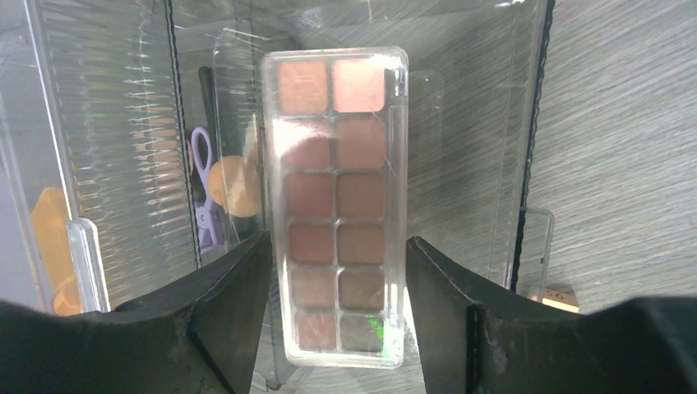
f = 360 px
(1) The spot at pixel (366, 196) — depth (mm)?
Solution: 138 mm
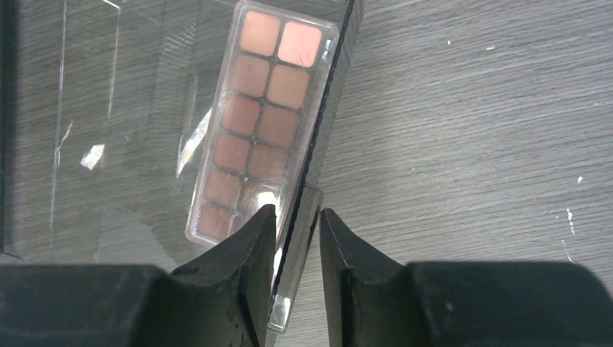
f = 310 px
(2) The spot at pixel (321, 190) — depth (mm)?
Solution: 189 mm
